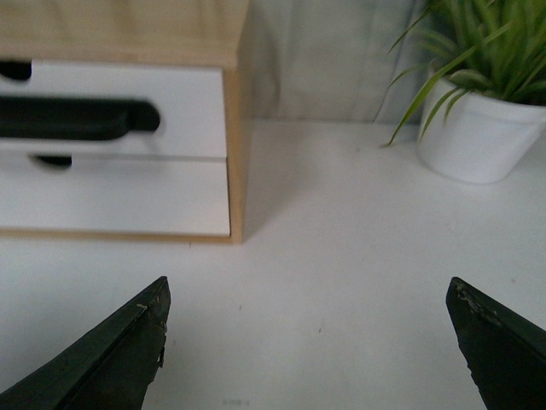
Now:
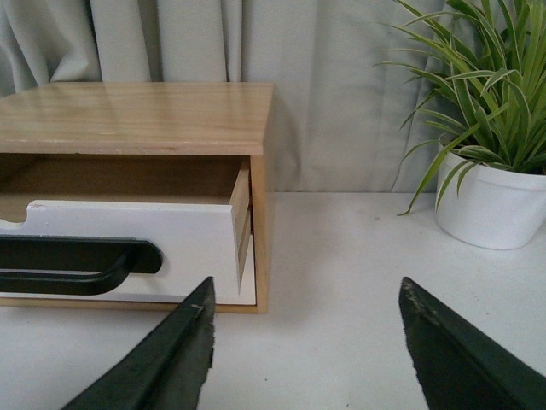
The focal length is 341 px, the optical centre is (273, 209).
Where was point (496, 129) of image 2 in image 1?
[492, 54]
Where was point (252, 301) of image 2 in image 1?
[226, 232]
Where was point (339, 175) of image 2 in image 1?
[321, 102]
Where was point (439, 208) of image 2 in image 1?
[423, 140]
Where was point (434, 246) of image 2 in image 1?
[414, 179]
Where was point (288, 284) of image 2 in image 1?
[264, 214]
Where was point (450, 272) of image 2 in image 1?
[428, 205]
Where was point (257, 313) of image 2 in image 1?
[231, 243]
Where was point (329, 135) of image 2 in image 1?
[312, 56]
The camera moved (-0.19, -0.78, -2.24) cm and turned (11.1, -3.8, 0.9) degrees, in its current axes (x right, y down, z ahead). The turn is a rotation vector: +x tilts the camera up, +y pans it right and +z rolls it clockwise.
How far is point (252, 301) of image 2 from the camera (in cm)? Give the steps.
Match in image 1: (226, 232)
Lens distortion: small
With the camera's turn undone = (226, 232) rotated by (-11.1, 3.8, -0.9) degrees = (249, 300)
Parallax in x = 249 - 252 = -3 px, too small to triangulate
Estimated depth ~ 38.2 cm
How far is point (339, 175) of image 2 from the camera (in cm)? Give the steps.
Match in image 1: (321, 102)
Lens distortion: small
With the camera's turn undone = (321, 102) rotated by (-11.1, 3.8, -0.9) degrees = (341, 170)
Parallax in y = 170 - 175 = -5 px, too small to triangulate
Estimated depth ~ 62.0 cm
